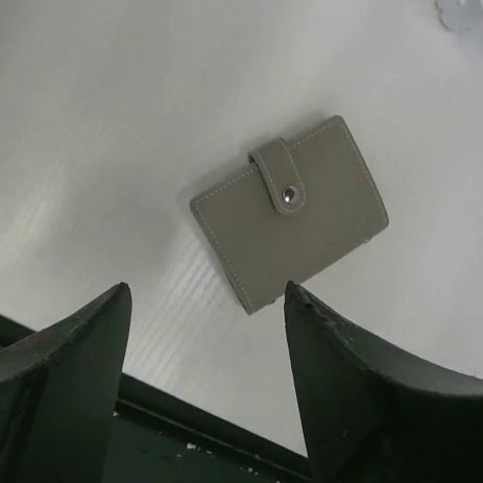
Gust hitting the white slotted plastic basket at [464, 10] on its centre-facing side: would it move left or right in the photo? -> right
If a grasp were aimed at the exact centre of this view, on which side of the gripper would the white slotted plastic basket at [464, 10] be, right or left? -> right
